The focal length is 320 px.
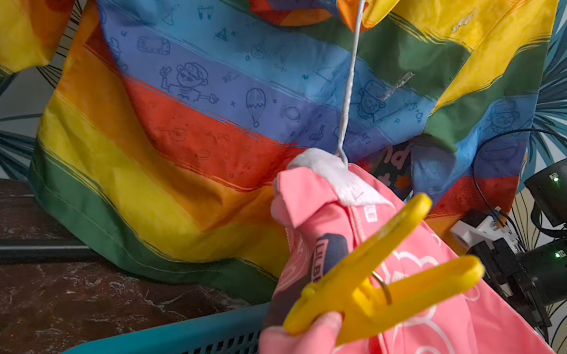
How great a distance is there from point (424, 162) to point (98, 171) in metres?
0.374

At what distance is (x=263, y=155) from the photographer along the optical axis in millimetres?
322

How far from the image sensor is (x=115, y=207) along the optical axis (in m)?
0.376

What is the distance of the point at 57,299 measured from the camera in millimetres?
339

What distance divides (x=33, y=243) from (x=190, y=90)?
0.759 feet

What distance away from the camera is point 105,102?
1.153ft

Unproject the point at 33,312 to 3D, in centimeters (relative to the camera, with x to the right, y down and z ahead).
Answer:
(-24.5, 12.5, 31.5)

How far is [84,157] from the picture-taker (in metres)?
0.369

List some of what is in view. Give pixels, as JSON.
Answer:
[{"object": "yellow pin", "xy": [370, 291]}]

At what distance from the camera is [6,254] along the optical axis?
0.329 meters

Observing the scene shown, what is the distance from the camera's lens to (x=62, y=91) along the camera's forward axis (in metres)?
0.354

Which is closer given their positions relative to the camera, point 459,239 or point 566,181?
point 566,181

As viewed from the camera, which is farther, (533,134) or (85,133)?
(533,134)

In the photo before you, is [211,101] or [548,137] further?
[548,137]

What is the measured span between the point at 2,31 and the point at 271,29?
9.79 inches

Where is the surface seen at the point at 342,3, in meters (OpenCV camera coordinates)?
(0.047, -0.128, 0.256)

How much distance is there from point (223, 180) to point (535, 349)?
0.981 feet

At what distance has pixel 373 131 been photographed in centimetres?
34.5
